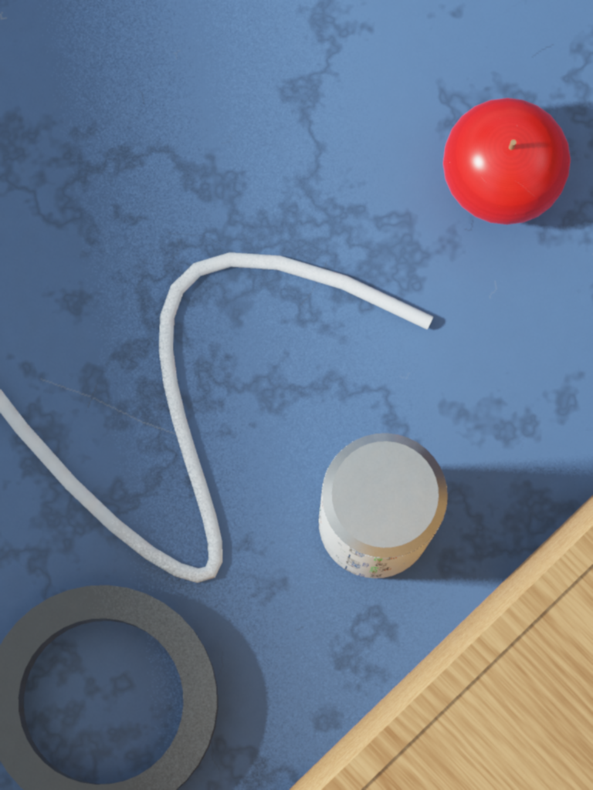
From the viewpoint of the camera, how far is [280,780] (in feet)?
3.823

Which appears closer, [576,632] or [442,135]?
[576,632]

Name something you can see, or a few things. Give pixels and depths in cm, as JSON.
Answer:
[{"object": "can", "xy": [381, 504], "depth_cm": 104.9}]

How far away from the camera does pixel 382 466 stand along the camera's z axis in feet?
3.449

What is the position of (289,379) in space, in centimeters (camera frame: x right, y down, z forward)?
(-0.4, -0.8, 119.2)

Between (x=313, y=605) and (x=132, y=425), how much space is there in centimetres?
12.2

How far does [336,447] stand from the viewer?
1187 mm

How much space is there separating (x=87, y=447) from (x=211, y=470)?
0.060 metres

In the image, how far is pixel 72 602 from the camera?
1.153 m

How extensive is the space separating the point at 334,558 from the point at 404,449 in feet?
0.423

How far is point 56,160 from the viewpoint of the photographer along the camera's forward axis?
1207mm

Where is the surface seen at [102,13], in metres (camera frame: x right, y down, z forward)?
(-0.095, -0.186, 1.217)

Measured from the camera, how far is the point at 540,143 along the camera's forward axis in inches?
45.46

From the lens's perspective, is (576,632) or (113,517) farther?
(113,517)

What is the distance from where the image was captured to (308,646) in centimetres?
117.4

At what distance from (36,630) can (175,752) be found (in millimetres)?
85

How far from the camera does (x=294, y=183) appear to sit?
1.205 m

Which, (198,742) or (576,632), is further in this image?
(198,742)
